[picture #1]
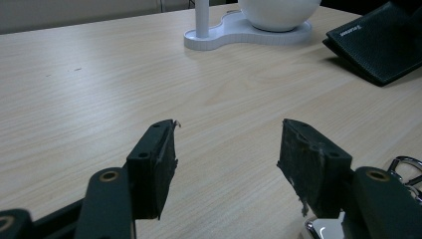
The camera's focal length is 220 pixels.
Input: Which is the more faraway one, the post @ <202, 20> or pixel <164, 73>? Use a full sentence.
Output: Between the post @ <202, 20> and pixel <164, 73>, the object deeper in the scene is the post @ <202, 20>.
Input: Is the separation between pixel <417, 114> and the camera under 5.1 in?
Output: No.
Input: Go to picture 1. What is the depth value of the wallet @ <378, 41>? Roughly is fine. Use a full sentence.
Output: Seen from the camera, the wallet @ <378, 41> lies at a depth of 11 in.
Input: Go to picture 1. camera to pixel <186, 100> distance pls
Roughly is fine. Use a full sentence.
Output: Pixel <186, 100> sits 9 in from the camera.
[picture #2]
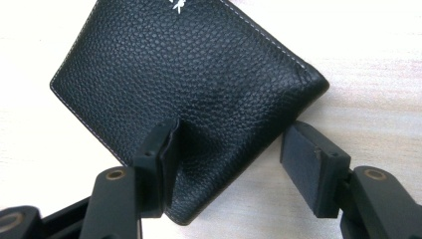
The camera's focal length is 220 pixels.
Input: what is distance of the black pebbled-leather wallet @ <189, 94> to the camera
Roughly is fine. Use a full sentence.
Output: From the viewpoint of this photo, the black pebbled-leather wallet @ <189, 94> is 4 in away.
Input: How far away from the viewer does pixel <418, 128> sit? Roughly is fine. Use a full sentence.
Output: In camera coordinates, pixel <418, 128> has a depth of 4 in.
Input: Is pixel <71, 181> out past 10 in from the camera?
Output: No.
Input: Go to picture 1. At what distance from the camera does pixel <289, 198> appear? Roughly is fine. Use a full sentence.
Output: Pixel <289, 198> has a depth from the camera of 6 in.
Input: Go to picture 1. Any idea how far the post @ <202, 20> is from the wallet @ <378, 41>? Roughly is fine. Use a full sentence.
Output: From the post @ <202, 20> to the wallet @ <378, 41> it is 9 in.
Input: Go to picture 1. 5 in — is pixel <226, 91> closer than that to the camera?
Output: No.
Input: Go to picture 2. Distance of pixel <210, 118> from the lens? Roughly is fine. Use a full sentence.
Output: Measured from the camera, pixel <210, 118> is 4 in away.
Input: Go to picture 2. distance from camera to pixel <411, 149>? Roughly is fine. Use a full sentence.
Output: Pixel <411, 149> appears at a camera distance of 4 in.
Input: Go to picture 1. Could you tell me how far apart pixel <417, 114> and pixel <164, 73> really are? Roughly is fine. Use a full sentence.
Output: Pixel <417, 114> and pixel <164, 73> are 11 in apart.
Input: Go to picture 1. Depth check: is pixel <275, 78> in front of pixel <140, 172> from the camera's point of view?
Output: No.
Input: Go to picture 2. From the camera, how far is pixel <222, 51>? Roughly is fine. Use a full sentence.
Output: Pixel <222, 51> lies at roughly 3 in from the camera.
